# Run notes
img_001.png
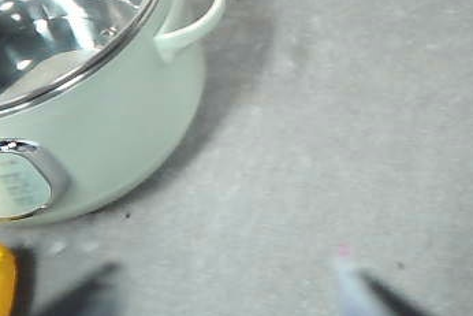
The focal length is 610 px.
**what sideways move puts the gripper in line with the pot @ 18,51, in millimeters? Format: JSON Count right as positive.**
{"right_mm": -176}

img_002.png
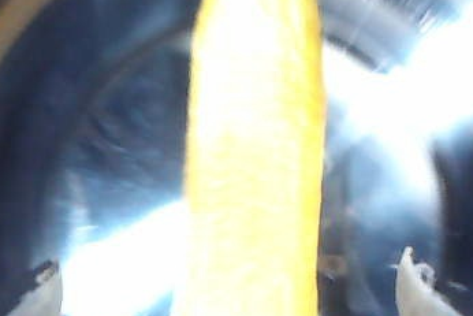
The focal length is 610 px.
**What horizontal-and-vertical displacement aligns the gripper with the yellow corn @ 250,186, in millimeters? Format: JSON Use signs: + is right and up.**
{"right_mm": 3, "up_mm": 4}

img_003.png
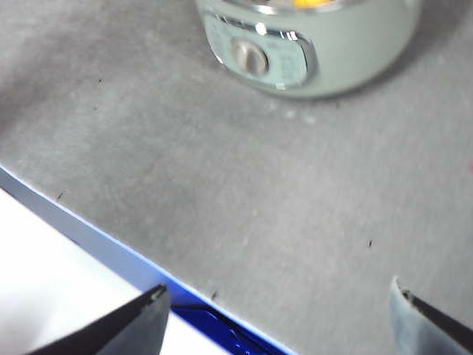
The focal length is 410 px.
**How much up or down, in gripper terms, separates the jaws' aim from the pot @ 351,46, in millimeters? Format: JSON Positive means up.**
{"up_mm": 81}

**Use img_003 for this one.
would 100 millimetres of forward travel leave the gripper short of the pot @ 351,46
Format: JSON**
{"estimate": true}

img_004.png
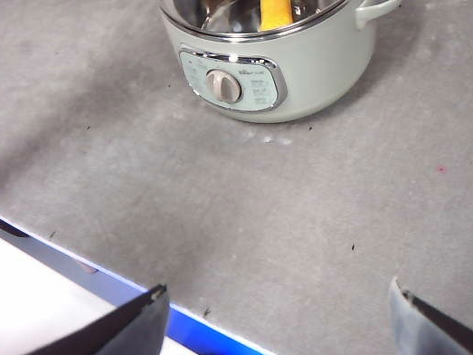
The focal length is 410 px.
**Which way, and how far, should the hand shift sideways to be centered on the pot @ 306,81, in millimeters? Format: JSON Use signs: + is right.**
{"right_mm": 22}

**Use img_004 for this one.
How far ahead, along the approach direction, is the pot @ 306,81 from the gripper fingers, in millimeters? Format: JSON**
{"estimate_mm": 334}

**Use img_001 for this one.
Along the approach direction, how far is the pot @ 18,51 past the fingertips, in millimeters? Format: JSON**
{"estimate_mm": 374}

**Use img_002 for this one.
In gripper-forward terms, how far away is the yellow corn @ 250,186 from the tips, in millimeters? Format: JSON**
{"estimate_mm": 39}

